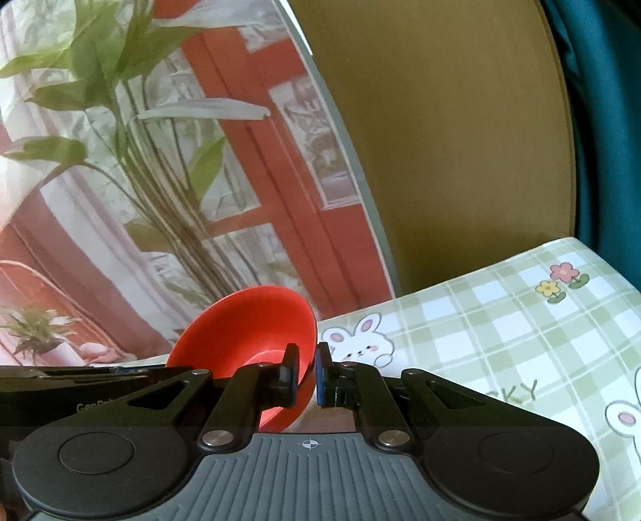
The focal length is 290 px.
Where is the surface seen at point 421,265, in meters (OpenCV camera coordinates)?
(0.152, -0.021, 0.374)

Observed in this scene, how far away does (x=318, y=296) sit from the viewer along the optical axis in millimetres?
403

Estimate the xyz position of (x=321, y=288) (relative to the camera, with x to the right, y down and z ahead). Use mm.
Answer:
(22, 9, 394)

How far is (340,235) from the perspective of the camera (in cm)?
34.8

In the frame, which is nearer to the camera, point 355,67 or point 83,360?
point 355,67

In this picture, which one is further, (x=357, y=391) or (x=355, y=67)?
(x=355, y=67)

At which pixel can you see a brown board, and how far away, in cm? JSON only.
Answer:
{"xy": [460, 140], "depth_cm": 29.0}

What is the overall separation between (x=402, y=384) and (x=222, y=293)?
367 millimetres

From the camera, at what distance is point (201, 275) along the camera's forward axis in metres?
0.397

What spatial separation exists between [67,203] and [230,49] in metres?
0.300

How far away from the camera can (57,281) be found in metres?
0.391

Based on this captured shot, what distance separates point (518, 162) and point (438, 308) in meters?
0.218

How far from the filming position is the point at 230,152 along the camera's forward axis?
0.296 metres

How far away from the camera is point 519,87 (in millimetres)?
230

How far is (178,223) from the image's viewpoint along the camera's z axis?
34.6 cm

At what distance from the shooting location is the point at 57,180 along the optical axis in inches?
11.37

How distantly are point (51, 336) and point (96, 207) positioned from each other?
0.391 meters

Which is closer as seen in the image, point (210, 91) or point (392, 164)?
point (210, 91)

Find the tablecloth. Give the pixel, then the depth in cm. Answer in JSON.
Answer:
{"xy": [500, 321], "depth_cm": 26.0}
